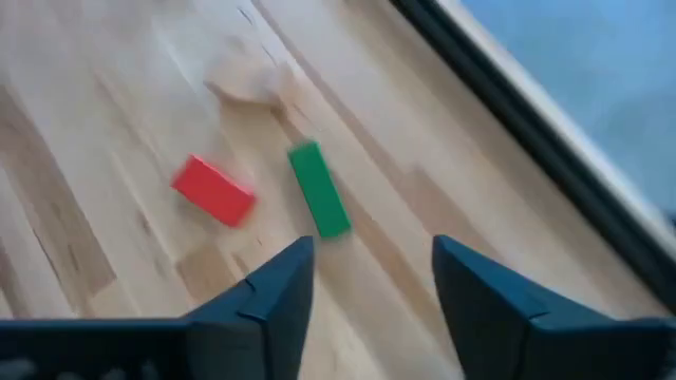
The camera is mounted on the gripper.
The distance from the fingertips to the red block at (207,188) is 20.0 centimetres.
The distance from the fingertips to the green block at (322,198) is 15.4 centimetres.
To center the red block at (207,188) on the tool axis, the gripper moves 11.8 centimetres to the left and 3.7 centimetres down.
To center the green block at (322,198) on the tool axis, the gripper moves 2.7 centimetres to the left and 4.1 centimetres down.
